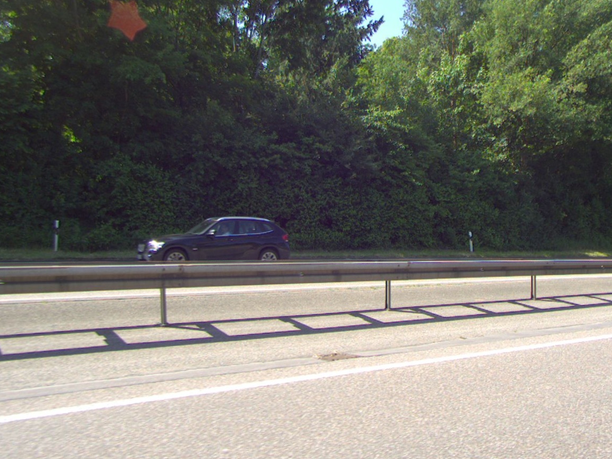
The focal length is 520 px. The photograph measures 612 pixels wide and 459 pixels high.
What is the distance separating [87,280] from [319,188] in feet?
66.2

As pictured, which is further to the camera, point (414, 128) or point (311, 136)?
point (414, 128)

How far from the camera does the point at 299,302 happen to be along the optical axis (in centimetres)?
911

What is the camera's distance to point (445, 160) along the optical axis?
33.0 m

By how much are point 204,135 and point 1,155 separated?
809cm

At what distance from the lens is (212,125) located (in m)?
24.0

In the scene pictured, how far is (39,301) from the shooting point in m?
7.79

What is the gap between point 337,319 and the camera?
821 cm

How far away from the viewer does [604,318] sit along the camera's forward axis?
9.60 metres

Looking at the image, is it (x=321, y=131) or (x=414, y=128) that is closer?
(x=321, y=131)

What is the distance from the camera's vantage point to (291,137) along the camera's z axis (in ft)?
88.8

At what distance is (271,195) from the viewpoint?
25120 millimetres

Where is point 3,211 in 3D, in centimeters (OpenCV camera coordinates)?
(-1152, -64, 2018)

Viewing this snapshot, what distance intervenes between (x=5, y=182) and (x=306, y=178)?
42.5ft

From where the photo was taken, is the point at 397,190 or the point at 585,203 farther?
the point at 585,203

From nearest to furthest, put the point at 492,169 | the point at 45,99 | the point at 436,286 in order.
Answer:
1. the point at 436,286
2. the point at 45,99
3. the point at 492,169

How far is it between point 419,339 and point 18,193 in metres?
18.2

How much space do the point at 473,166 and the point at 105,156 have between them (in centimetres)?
2253

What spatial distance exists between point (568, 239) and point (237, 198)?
24716 millimetres

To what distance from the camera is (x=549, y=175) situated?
120 feet

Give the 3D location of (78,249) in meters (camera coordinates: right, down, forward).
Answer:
(-8.25, 0.70, 19.16)

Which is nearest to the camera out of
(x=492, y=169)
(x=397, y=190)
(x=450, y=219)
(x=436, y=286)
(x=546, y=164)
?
(x=436, y=286)

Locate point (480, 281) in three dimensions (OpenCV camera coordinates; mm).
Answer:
(4243, 1197, 12619)
